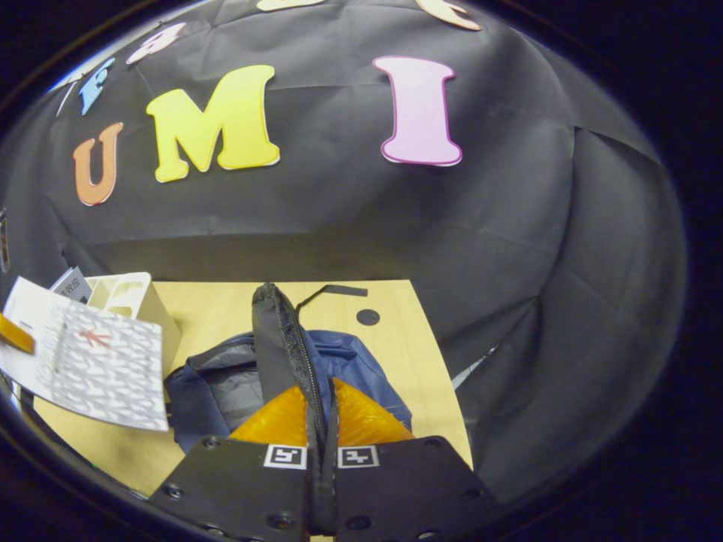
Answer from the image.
distance camera to the spot at (356, 348) = 45.3 cm
nearest pick (the black strap at (336, 290), the schoolbag at (218, 383)) = the schoolbag
the bookshelf at (131, 297) camera range = 34.5 cm
which nearer the spot at (156, 275) or the spot at (264, 153) = the spot at (264, 153)
